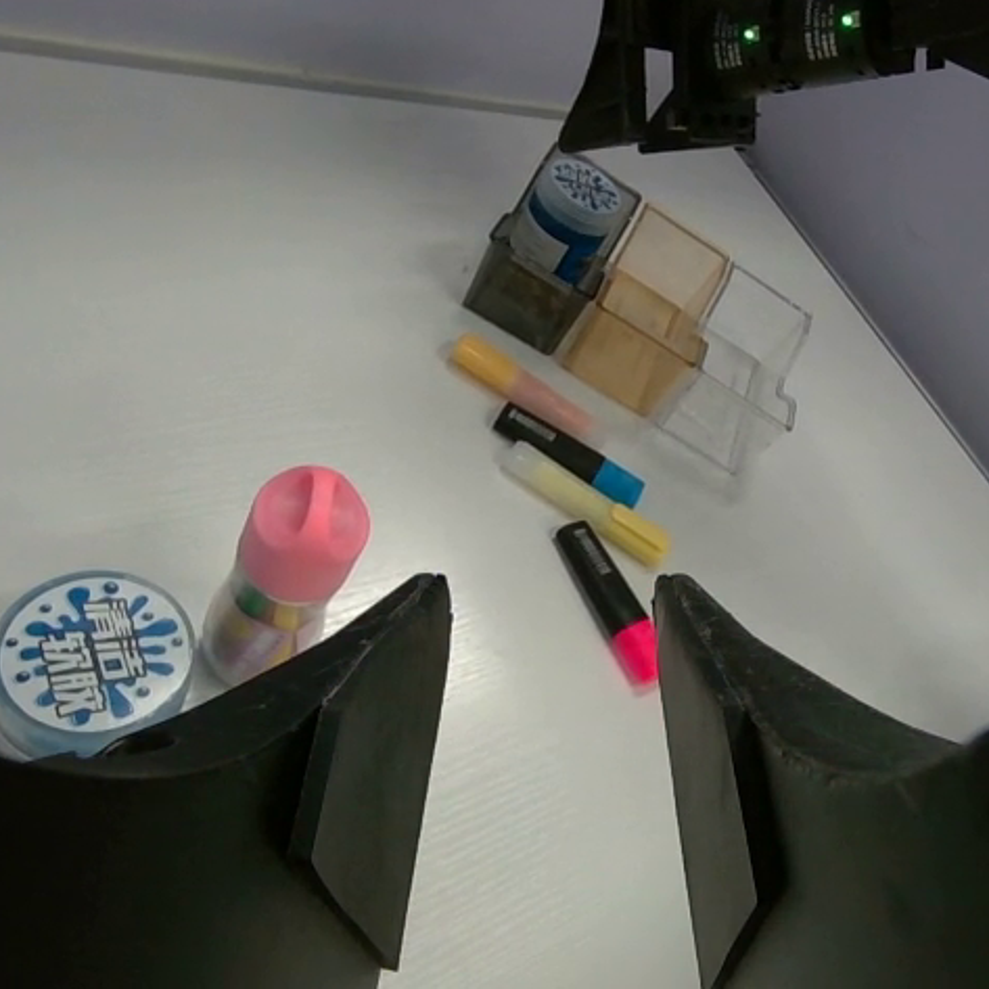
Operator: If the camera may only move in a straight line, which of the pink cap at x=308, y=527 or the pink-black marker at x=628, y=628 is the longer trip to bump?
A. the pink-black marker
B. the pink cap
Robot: A.
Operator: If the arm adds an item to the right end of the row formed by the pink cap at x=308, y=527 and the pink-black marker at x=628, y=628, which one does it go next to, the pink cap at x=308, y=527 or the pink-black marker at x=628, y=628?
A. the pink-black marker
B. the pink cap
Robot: A.
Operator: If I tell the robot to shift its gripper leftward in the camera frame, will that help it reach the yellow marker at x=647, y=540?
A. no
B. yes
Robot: A.
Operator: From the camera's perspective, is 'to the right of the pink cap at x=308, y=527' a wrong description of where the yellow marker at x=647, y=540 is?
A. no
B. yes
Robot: A.
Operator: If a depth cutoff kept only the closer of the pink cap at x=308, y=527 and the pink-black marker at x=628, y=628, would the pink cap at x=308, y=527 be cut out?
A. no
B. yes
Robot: A.
